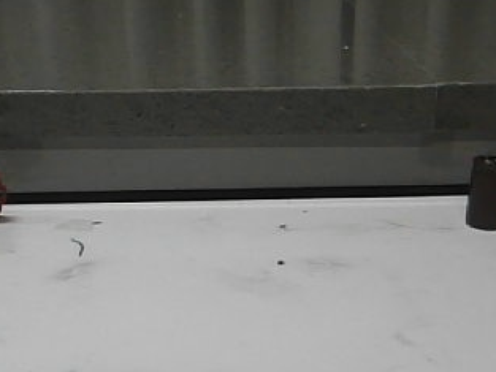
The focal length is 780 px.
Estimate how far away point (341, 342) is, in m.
0.451
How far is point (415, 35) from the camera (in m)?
1.300
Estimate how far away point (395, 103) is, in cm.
61.7
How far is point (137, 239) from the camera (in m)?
0.592
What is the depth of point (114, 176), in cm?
66.1
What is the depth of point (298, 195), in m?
0.666
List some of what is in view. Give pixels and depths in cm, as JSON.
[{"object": "dark brown cylinder coupling", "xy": [488, 195], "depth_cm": 57.8}]
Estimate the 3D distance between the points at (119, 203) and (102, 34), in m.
0.760
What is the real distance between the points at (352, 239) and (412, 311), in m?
0.113
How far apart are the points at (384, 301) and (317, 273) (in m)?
0.057
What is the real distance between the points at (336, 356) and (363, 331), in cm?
3.5
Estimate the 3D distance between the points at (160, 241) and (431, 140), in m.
0.243
